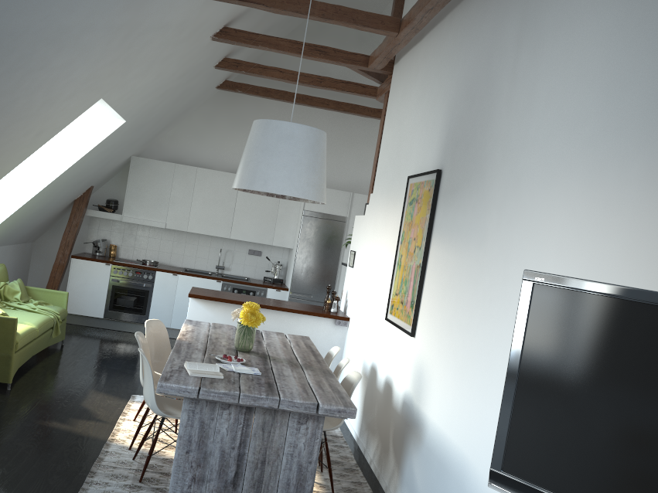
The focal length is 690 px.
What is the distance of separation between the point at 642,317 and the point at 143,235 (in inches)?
346

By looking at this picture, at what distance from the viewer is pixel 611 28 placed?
2818 mm

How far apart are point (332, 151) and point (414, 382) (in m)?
6.02

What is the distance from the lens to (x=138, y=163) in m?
9.31

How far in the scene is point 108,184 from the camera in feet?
31.8

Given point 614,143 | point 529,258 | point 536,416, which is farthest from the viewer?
point 529,258

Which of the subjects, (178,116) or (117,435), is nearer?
(117,435)

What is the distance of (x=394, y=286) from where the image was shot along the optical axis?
5458mm

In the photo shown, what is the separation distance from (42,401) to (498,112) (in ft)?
13.9

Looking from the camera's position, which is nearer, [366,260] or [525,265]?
[525,265]

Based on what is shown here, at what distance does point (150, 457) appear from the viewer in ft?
14.2

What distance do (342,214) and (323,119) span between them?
63.2 inches

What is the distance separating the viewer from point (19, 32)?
3701 millimetres

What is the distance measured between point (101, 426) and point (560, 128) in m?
3.96

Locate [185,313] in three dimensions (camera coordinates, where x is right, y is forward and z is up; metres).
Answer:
(-1.93, 9.20, -0.90)

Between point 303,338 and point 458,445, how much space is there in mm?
2578

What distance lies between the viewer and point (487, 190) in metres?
3.88

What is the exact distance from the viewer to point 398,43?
603 centimetres

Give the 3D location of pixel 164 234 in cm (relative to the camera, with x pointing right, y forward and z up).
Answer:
(-238, 985, 17)

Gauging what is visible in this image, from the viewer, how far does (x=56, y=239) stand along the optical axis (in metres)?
9.63

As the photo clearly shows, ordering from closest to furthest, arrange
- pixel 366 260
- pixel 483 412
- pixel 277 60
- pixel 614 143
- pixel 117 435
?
pixel 614 143, pixel 483 412, pixel 117 435, pixel 366 260, pixel 277 60

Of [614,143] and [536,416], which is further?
[614,143]

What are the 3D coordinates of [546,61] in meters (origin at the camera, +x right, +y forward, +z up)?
(1.06, 3.39, 0.91)
